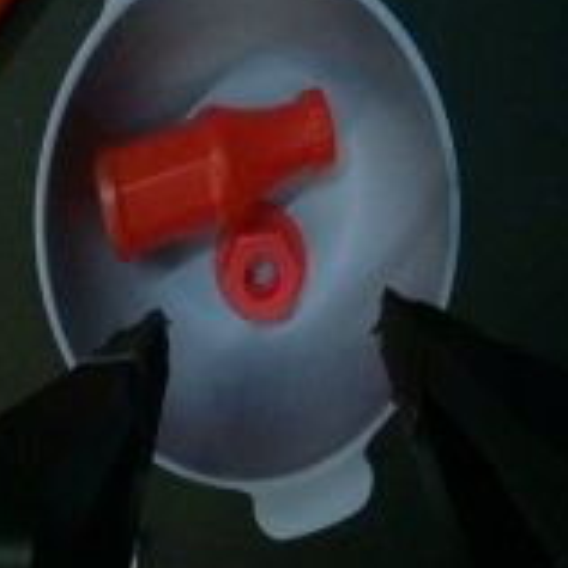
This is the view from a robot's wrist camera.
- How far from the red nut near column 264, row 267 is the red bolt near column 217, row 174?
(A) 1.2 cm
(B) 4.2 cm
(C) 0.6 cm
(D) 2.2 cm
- (B)
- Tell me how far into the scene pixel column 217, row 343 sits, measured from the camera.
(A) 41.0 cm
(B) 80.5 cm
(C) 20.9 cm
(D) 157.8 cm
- (C)
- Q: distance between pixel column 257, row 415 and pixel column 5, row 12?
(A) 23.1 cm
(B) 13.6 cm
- (B)
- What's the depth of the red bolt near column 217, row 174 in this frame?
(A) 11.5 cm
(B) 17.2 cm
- (B)
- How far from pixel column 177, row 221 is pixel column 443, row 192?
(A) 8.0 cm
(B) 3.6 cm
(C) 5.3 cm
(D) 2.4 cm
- (A)
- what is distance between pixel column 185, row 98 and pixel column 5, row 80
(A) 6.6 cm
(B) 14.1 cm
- (A)
